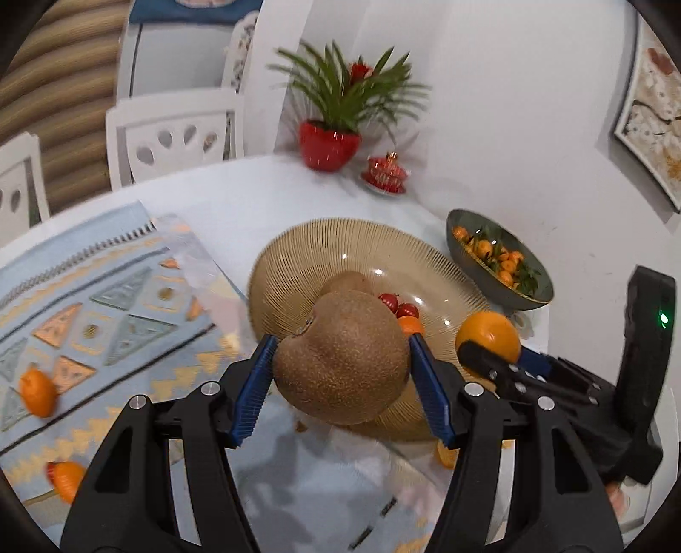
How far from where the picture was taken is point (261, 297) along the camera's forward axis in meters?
0.227

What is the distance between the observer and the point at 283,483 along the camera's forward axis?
0.490 ft

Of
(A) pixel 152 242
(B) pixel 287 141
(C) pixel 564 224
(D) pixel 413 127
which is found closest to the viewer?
(A) pixel 152 242

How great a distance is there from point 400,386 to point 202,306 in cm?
22.1

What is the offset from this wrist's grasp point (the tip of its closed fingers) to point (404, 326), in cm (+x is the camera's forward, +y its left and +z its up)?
(14.5, -6.9, -2.3)

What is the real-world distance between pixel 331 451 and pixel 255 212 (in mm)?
368

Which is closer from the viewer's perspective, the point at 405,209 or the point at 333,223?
the point at 333,223

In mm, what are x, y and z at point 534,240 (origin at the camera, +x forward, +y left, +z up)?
(491, -455, 75)

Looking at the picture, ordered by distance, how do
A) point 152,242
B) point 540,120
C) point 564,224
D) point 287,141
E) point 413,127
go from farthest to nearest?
point 287,141 > point 413,127 > point 564,224 > point 540,120 > point 152,242

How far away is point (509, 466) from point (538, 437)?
27.5cm

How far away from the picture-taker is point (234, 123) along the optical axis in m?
0.578

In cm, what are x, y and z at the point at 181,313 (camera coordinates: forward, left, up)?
(22.9, 16.1, -4.1)

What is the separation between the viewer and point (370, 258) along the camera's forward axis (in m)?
0.346

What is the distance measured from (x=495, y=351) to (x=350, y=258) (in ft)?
0.710

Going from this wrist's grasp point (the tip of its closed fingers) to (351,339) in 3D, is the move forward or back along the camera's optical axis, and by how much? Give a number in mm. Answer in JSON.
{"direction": "back", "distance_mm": 31}

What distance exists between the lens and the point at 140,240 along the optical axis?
0.274 m

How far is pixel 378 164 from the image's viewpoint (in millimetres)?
564

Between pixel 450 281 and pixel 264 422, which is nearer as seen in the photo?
pixel 264 422

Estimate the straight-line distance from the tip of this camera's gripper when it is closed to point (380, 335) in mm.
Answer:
34

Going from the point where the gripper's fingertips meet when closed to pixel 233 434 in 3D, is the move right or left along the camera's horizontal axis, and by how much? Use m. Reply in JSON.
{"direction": "left", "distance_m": 0.030}

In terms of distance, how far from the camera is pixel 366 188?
62.6cm

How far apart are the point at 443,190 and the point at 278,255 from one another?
19.66 inches

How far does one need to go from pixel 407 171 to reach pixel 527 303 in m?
0.423

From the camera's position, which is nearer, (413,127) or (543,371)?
(543,371)

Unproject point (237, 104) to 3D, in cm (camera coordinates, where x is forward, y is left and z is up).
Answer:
(55.0, 27.2, 44.4)

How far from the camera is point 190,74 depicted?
2.200 ft

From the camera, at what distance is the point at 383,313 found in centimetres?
11.0
